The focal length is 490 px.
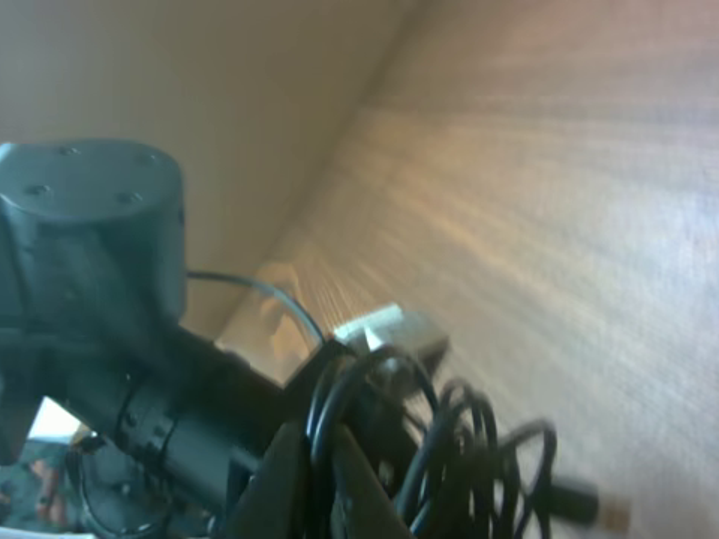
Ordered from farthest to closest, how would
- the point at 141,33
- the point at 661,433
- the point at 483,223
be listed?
the point at 141,33 → the point at 483,223 → the point at 661,433

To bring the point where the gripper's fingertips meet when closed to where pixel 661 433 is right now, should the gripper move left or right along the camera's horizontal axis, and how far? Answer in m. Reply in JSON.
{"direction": "right", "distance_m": 0.164}

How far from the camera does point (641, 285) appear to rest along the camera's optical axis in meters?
0.305

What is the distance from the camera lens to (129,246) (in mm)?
145

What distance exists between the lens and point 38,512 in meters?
2.099

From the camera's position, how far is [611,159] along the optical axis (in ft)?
1.186

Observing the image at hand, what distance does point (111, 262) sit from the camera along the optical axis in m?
0.145

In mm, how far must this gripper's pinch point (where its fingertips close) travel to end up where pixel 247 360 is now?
680

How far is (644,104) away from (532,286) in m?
0.150

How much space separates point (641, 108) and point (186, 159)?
0.634m

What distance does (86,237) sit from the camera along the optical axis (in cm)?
13.7

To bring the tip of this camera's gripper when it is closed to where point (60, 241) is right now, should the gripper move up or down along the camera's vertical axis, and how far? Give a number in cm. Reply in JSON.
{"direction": "up", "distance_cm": 4.3}

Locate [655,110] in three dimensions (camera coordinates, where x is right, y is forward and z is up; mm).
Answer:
(202, 350, 110)

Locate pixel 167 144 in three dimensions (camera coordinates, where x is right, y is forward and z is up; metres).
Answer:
(-0.307, 0.749, 0.200)

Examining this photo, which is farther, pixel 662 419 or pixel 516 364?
pixel 516 364

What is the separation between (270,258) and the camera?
2.788ft

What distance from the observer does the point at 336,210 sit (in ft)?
2.337

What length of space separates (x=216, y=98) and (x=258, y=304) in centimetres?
33.9

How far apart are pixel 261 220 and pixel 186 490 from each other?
27.73 inches

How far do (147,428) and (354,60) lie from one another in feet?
2.406

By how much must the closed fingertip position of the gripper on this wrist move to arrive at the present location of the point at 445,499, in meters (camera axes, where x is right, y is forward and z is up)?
(0.039, 0.080, -0.047)

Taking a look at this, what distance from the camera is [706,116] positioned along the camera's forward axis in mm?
318

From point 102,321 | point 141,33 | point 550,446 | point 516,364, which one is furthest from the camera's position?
point 141,33

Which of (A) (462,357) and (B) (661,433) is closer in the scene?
(B) (661,433)

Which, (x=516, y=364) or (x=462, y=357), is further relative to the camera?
(x=462, y=357)

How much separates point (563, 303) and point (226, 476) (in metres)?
0.263

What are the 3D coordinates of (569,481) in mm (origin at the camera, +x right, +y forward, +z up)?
(121, 290, -122)
